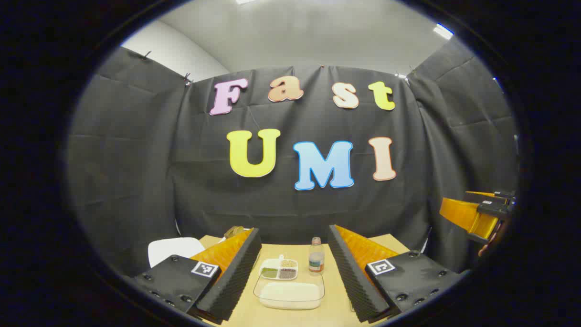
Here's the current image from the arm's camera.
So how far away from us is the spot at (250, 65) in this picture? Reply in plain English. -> Estimated at 77.2in.
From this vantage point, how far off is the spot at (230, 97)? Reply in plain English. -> Looks like 37.6in.
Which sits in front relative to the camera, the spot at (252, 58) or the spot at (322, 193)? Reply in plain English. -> Going with the spot at (322, 193).
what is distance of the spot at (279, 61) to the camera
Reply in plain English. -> Looks like 75.3in.
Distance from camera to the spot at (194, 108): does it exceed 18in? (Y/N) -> Y
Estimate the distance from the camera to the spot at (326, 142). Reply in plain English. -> It's 35.8in away.
